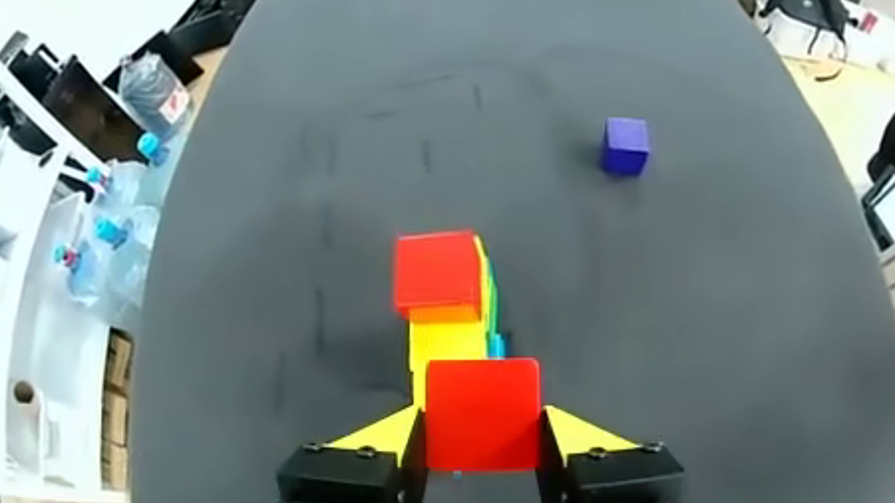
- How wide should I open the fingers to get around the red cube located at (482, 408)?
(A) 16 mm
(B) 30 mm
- (B) 30 mm
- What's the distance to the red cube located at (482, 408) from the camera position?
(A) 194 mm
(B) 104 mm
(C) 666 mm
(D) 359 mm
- (B) 104 mm
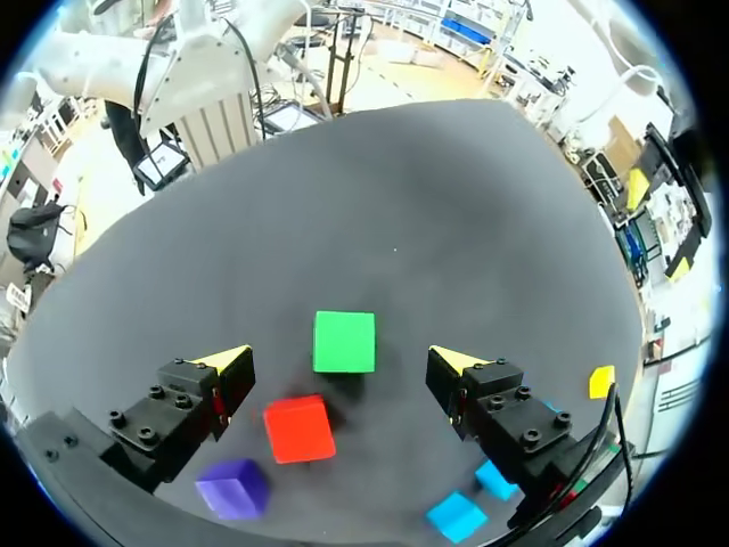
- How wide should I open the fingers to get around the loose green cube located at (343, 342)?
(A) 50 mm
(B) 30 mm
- (B) 30 mm
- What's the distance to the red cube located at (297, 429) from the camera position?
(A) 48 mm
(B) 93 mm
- (B) 93 mm
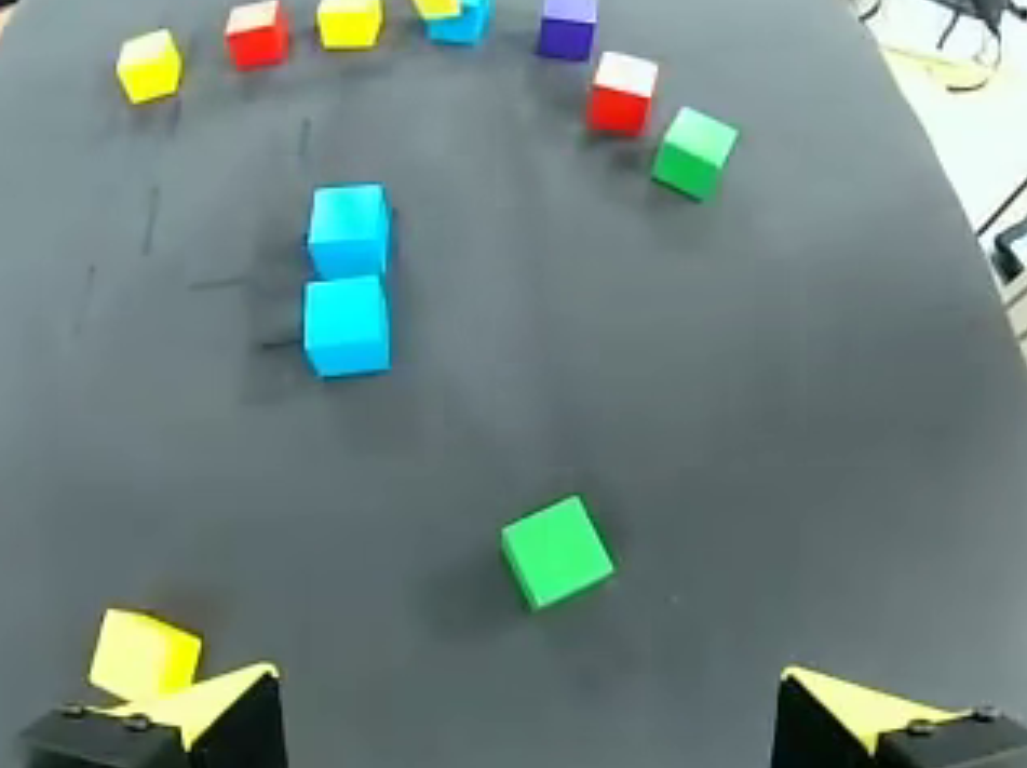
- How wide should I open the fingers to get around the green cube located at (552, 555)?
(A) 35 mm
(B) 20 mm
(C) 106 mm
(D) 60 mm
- (A) 35 mm
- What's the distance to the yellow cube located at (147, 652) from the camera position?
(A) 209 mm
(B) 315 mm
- (A) 209 mm
